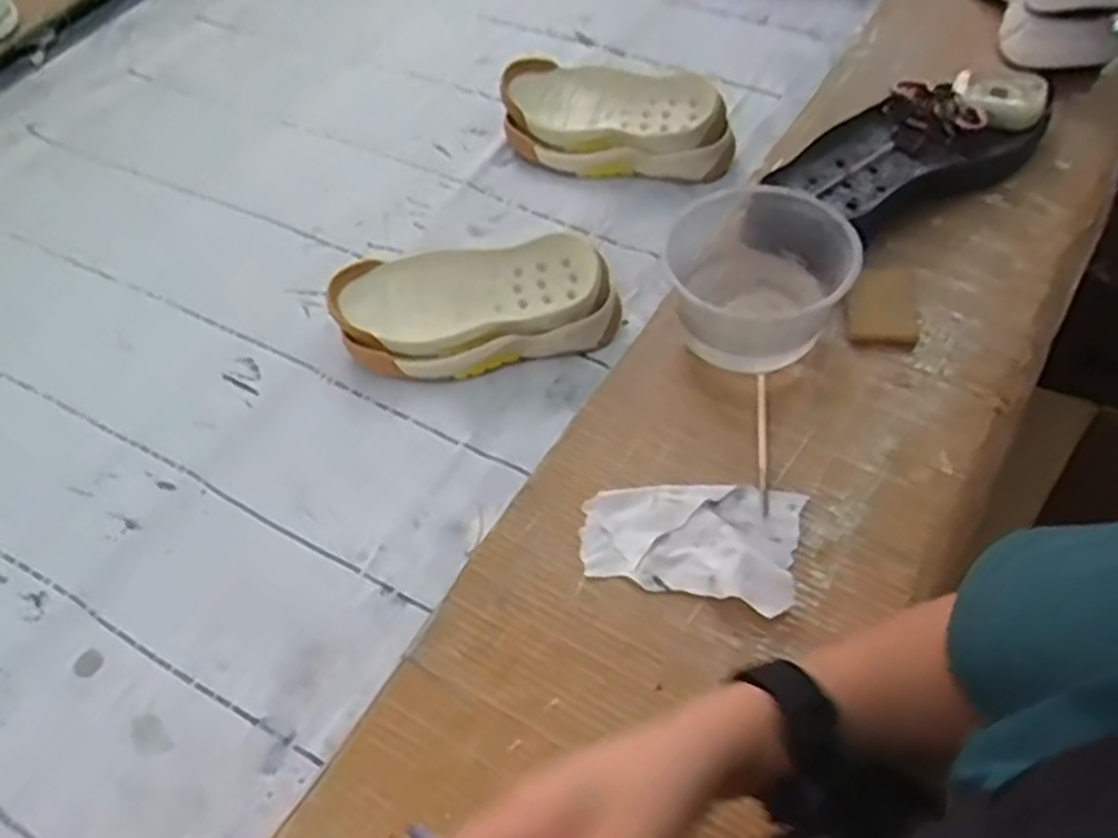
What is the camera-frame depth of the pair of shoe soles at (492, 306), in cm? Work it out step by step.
Opposite edges: (338, 328), (615, 289)
Real size across the line of sight ≈ 22.8 cm
Size in the image = √((615 - 338)² + (328 - 289)²) = 280 px
Focal length ≈ 840 px
Distance from the camera = focal length × real size / size in the image = 840 × 22.8 / 280 = 68.4 cm
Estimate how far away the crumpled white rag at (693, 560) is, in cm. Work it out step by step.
Opposite edges: (583, 521), (794, 558)
Real size across the line of sight ≈ 14.0 cm
Size in the image = √((794 - 583)² + (558 - 521)²) = 214 px
Distance from the camera = focal length × real size / size in the image = 840 × 14.0 / 214 = 55.0 cm
